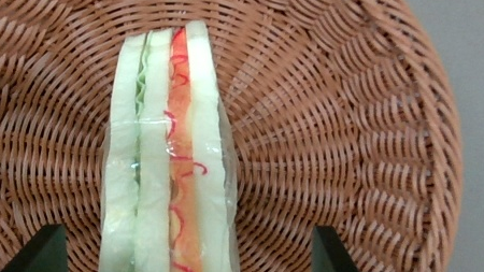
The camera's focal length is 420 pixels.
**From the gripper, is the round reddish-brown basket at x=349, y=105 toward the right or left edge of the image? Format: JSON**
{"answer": "right"}

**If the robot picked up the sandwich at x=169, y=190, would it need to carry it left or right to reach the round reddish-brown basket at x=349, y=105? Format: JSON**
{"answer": "right"}

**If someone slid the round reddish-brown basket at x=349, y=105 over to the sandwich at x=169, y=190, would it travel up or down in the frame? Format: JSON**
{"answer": "down"}

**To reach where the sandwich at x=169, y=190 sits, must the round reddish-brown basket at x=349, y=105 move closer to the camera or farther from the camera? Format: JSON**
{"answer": "closer"}

